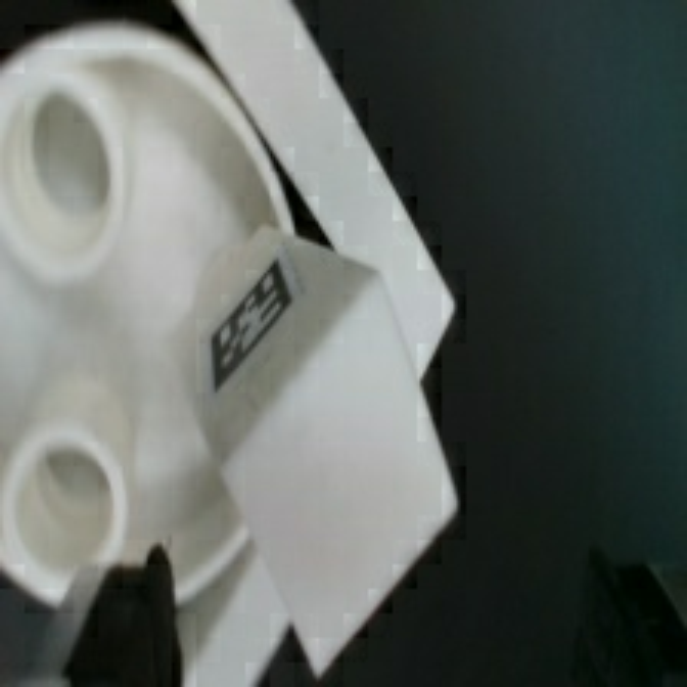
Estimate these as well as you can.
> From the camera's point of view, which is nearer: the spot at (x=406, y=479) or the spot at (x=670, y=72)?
the spot at (x=406, y=479)
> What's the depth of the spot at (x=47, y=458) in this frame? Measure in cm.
15.4 cm
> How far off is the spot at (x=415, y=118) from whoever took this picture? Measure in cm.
17.7 cm
